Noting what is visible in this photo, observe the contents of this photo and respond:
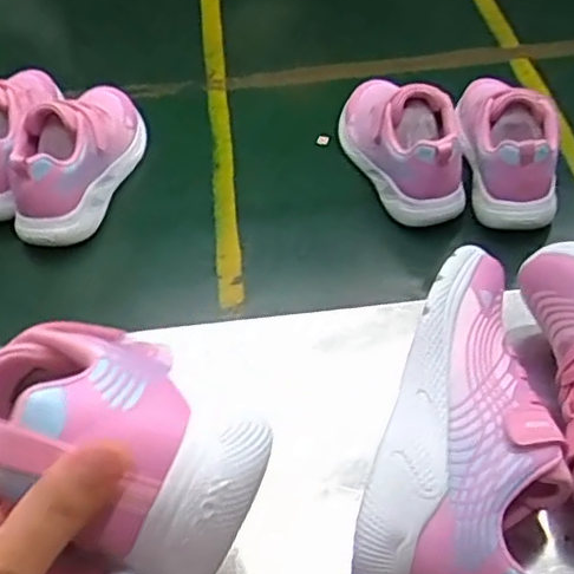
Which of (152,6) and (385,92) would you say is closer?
(385,92)

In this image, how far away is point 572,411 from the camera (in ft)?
1.573

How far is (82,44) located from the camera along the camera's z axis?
1203 millimetres

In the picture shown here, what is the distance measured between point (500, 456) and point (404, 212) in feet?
1.036

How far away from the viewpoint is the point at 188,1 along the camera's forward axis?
3.815ft

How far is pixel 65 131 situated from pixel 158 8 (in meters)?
0.551

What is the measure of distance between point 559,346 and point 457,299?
9.1 centimetres

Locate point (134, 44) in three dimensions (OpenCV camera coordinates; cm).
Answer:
(-23.7, -37.6, 119.9)

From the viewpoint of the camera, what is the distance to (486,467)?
0.416 metres

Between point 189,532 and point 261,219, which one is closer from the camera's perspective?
point 189,532

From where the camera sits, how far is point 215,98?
85.2cm

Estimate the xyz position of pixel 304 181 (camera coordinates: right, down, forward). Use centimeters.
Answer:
(1.7, -10.4, 75.7)

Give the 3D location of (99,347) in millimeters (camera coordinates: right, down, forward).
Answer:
(-74, 24, 302)

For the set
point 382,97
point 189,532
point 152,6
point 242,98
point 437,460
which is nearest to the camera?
point 189,532

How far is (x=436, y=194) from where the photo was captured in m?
0.674

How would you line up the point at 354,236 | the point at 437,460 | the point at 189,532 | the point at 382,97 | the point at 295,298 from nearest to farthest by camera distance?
1. the point at 189,532
2. the point at 437,460
3. the point at 295,298
4. the point at 354,236
5. the point at 382,97

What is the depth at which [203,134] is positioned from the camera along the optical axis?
0.832 meters

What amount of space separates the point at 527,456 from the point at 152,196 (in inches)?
18.97

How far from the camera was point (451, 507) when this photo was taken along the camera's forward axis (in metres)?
0.402

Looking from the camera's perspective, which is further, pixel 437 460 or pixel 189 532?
pixel 437 460

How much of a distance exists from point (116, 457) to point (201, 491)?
0.031 m

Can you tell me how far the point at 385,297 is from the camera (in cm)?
61.1

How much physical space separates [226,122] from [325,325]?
0.300 metres
